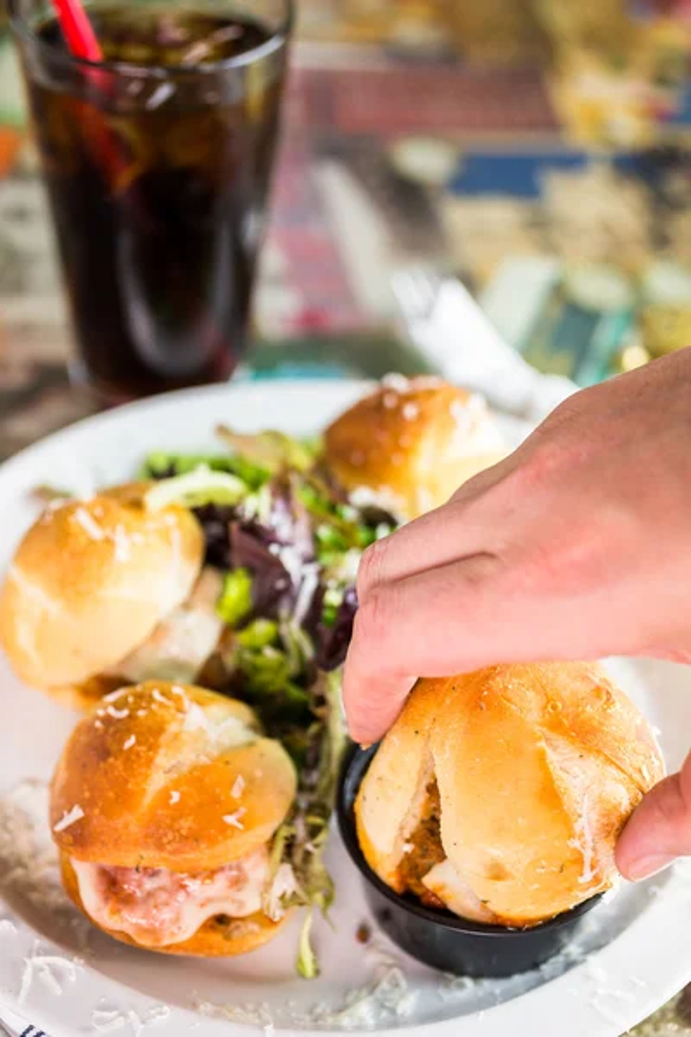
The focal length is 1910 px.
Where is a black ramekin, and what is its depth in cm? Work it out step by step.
Pixel: (444, 927)
Opposite edges: (337, 813), (527, 968)
Size in the image = sqrt((527 - 337)^2 + (968 - 813)^2) = 245 px
True size ≈ 5.5 cm
Depth = focal length * true size / size in the image = 1910 * 5.5 / 245 = 42.9 cm
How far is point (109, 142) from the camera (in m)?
0.547
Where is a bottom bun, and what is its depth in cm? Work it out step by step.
Pixel: (202, 937)
Opposite edges: (69, 897), (266, 942)
Size in the image = sqrt((266 - 69)^2 + (942 - 897)^2) = 202 px
True size ≈ 4.6 cm
Depth = focal length * true size / size in the image = 1910 * 4.6 / 202 = 43.5 cm
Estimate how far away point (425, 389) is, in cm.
54.2
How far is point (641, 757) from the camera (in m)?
0.416
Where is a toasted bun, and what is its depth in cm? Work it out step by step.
Pixel: (512, 785)
Opposite edges: (360, 823), (657, 747)
Size in the image = sqrt((657 - 360)^2 + (823 - 747)^2) = 307 px
True size ≈ 6.5 cm
Depth = focal length * true size / size in the image = 1910 * 6.5 / 307 = 40.4 cm
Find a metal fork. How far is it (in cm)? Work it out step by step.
Pixel: (470, 344)
Opposite edges: (393, 275), (548, 412)
Size in the image = sqrt((548 - 393)^2 + (412 - 275)^2) = 207 px
True size ≈ 6.9 cm
Depth = focal length * true size / size in the image = 1910 * 6.9 / 207 = 63.7 cm
